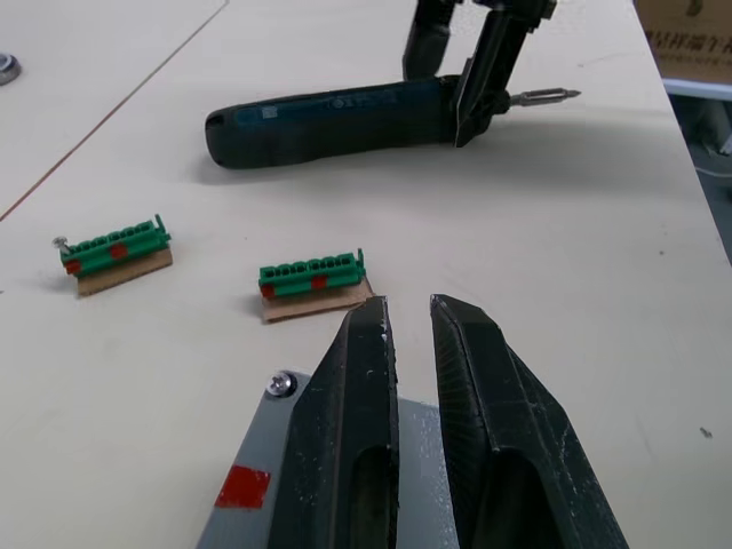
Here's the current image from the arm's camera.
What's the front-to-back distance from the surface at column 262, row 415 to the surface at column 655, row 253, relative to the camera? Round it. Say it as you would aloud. Twelve centimetres
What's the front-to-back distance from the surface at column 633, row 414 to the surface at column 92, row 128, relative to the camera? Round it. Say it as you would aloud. Fourteen centimetres
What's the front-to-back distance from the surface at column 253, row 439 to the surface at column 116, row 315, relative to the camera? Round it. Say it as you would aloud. Ten centimetres
